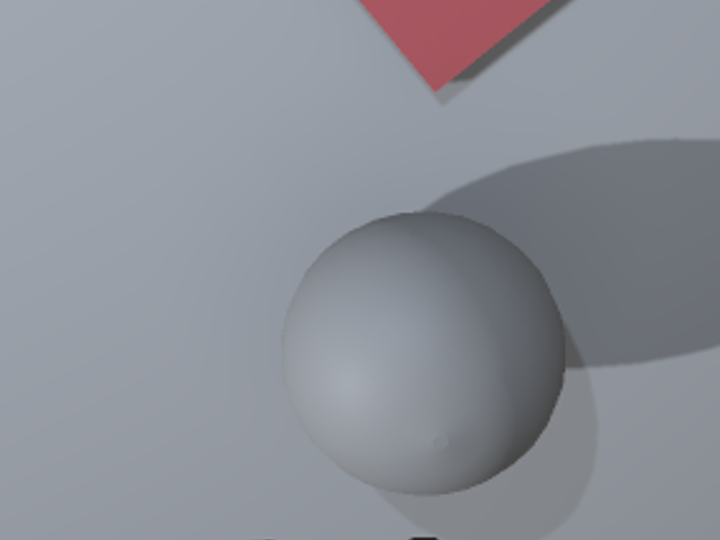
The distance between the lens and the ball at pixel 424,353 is 19 cm.
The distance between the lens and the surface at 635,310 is 26 cm.
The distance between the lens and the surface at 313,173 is 24 cm.
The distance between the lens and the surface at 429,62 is 22 cm.
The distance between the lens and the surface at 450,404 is 19 cm.
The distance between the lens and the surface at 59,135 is 23 cm.
